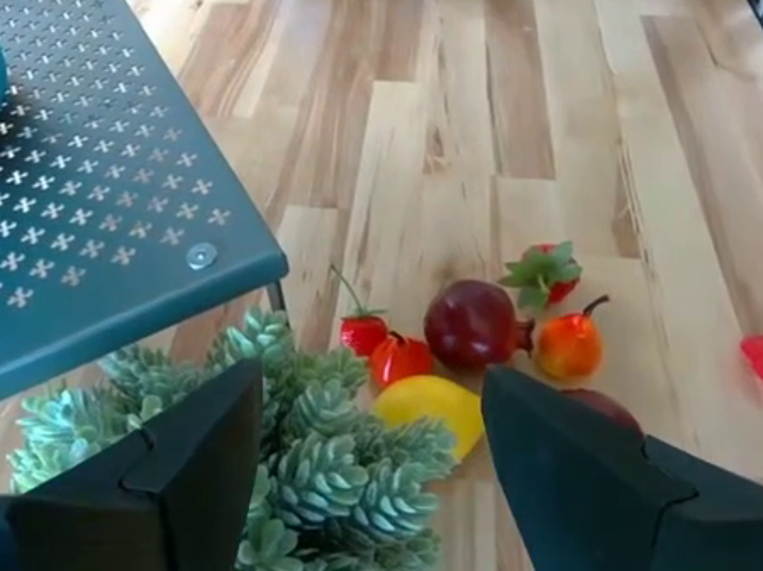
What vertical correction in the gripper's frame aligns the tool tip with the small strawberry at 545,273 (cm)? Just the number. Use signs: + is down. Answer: 3.4
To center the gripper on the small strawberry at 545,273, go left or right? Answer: right
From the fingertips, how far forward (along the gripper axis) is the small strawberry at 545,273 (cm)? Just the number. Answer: 19.8
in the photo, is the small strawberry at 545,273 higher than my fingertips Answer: yes
